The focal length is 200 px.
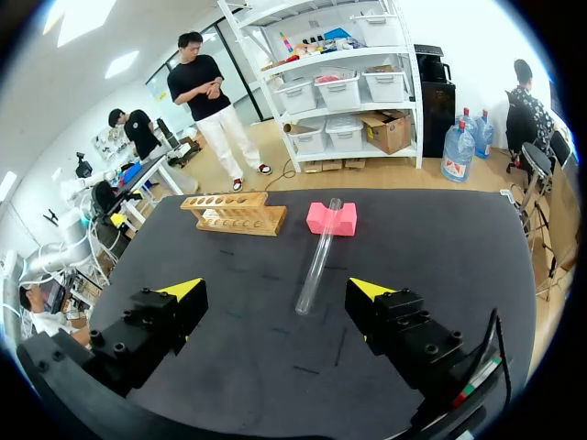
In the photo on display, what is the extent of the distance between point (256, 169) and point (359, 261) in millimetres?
2027

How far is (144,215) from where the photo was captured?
276.9 cm

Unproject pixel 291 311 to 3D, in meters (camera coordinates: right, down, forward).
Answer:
(0.014, 0.146, 0.264)

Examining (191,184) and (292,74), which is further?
(191,184)

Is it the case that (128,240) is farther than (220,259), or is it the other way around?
(128,240)

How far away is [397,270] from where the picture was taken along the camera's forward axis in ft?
0.79

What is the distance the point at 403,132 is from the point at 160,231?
1.65 m

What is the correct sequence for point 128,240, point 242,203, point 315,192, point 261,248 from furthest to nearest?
point 128,240
point 315,192
point 261,248
point 242,203

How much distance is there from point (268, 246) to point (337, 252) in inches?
5.22

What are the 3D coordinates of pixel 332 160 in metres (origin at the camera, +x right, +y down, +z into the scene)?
(0.472, -0.487, 1.711)

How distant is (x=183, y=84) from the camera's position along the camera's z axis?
1.17 meters

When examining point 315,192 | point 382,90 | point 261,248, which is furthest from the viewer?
point 382,90

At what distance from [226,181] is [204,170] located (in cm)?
87.9

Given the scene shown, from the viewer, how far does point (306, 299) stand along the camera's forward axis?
0.25 metres

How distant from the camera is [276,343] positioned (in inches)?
9.20

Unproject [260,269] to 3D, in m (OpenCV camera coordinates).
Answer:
(-0.038, 0.101, 0.335)

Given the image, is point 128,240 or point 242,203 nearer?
point 242,203

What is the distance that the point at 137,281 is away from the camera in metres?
0.43

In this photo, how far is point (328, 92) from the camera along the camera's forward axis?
3.536ft

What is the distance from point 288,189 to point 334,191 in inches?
54.00

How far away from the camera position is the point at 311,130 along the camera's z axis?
60.57 inches

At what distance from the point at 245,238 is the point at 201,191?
7.538 ft

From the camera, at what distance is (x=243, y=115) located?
3.63 m
